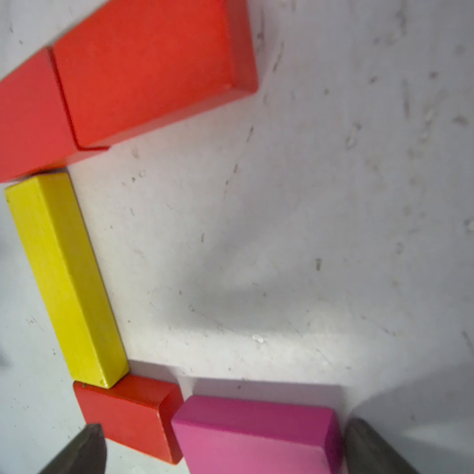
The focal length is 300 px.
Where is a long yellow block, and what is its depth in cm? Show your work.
Pixel: (42, 202)
Edge pixels: (34, 177), (108, 387)
Apparent span = √((108 − 34)² + (387 − 177)²) = 223 px
True span ≈ 8.8 cm
Distance = focal length × true span / apparent span = 300 × 8.8 / 223 = 11.8 cm
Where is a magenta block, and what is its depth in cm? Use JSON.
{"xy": [259, 448], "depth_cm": 9.9}
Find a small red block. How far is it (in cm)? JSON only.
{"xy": [21, 121], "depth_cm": 10.8}
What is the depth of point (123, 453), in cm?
18.1
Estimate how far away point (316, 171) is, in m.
0.078
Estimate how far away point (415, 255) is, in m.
0.073
